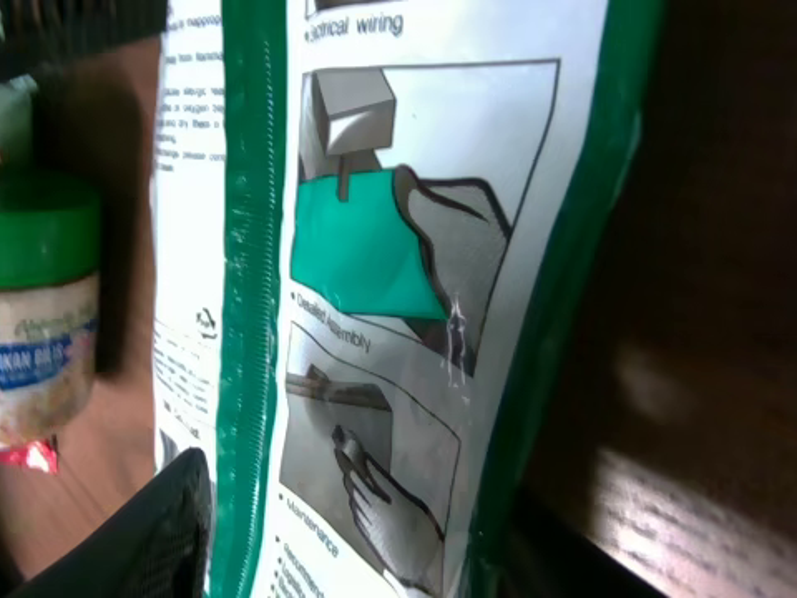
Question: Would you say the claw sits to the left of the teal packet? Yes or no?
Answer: Yes

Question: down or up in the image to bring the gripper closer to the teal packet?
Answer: Up

